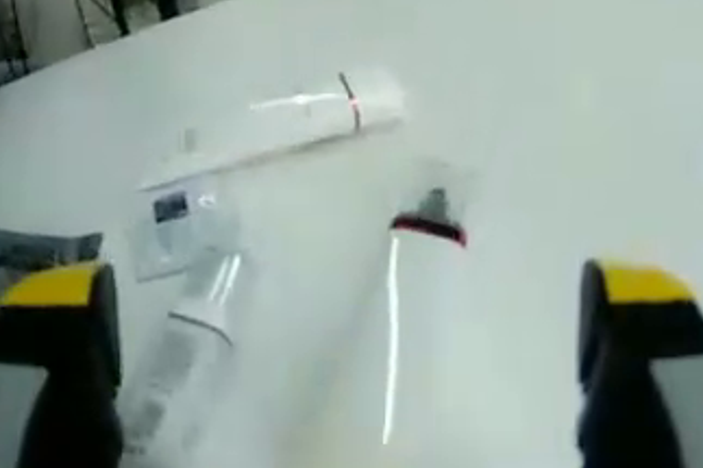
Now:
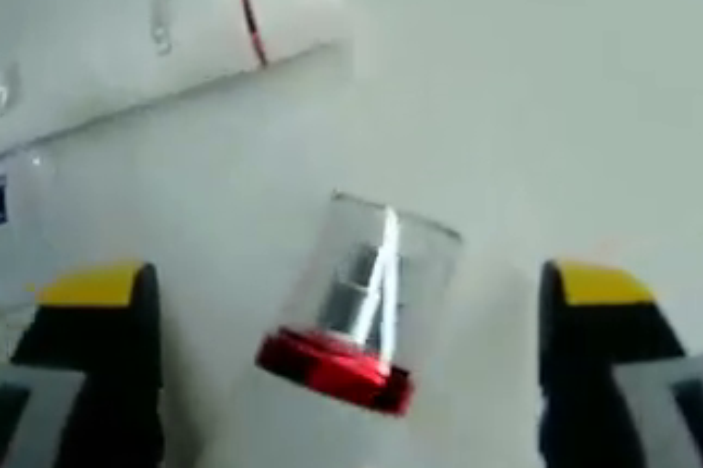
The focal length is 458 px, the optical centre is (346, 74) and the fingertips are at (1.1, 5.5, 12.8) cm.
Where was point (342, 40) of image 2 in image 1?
[407, 117]
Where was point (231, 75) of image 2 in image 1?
[337, 136]
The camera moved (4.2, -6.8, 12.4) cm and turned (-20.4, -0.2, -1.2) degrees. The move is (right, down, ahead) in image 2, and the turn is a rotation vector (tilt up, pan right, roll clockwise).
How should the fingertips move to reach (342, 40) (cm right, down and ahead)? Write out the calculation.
Match in image 1: (407, 117)
Lens distortion: small
Corrected for the turn = (407, 117) rotated by (20.4, 0.2, 1.2) degrees = (411, -48)
Parallax in y = -48 − 40 = -88 px
Pixels from centre = -48 − 74 = -122 px
Depth = (focal length × move down − pixels from centre × move ahead) / parallax = (458 × (-6.8) − (-122) × 12.4) / (-88) = (-3114.4 − (-1512.8)) / (-88) = -1601.6 / (-88) = 18.2 cm
Right of the camera = (x − centre x) × depth / focal length = (342 − 346) × 18.2 / 458 = -0.2 cm
Down from the camera = (y − centre y) × depth / focal length = (40 − 74) × 18.2 / 458 = -1.4 cm
From the fingertips = (right, down, depth) − fingertips = (-0.2, -1.4, 18.2) − (1.1, 5.5, 12.8) = (-1.3, -6.9, 5.4) cm
Between the fingers? no
